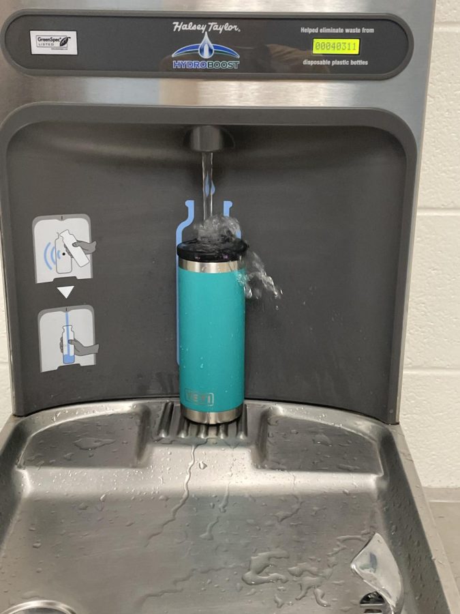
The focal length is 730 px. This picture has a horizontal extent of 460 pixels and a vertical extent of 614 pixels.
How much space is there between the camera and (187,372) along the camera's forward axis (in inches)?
33.7

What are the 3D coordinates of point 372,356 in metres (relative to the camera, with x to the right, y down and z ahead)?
(0.17, 0.06, 0.85)

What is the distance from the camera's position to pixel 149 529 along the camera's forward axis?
2.46 ft

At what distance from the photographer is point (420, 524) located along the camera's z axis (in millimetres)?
712

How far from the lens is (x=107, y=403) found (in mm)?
908

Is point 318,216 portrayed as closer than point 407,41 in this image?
No

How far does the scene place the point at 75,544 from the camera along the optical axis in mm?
727

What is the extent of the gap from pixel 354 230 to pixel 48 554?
470 millimetres

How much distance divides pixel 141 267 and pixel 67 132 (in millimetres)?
178

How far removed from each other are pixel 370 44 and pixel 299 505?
18.8 inches

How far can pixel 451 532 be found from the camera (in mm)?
935

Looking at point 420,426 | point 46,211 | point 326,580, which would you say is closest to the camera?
point 326,580

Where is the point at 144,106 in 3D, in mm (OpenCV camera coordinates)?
(-85, -197, 721)

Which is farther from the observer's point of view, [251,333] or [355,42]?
[251,333]

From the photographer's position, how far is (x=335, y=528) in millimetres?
752

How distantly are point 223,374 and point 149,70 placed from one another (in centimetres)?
35

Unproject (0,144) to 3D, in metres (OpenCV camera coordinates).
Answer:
(-0.24, -0.17, 0.76)

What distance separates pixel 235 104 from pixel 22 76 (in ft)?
0.69

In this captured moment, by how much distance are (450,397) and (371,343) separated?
0.63 ft

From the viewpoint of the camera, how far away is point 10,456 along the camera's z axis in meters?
0.82

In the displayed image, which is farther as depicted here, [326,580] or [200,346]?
[200,346]

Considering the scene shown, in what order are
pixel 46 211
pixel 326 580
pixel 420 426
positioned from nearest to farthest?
pixel 326 580 → pixel 46 211 → pixel 420 426

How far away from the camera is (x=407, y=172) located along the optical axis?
2.53ft
